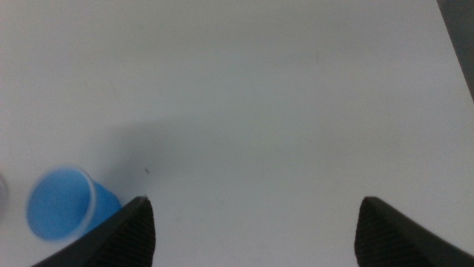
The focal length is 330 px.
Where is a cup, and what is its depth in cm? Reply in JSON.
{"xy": [71, 203], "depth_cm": 35.7}
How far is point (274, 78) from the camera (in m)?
0.402
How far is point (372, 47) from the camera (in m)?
0.393
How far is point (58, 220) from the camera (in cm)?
33.7
